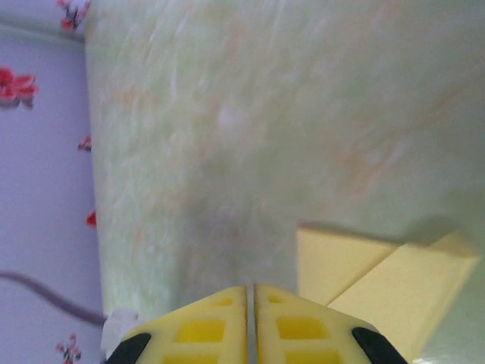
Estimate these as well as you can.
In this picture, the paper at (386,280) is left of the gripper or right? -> right
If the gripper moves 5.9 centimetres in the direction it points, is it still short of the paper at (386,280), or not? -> No.
